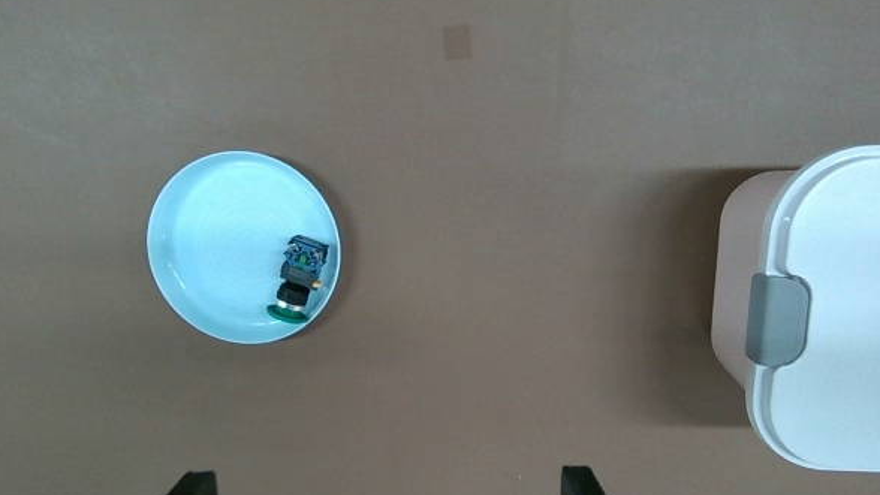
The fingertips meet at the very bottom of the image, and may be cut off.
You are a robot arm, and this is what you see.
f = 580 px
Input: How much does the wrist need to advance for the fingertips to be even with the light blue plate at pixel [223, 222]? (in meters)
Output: about 0.40 m
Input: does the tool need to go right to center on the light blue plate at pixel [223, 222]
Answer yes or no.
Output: no
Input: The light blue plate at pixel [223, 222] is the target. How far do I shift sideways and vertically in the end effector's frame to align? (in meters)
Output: 0.19 m to the left, then 0.06 m up
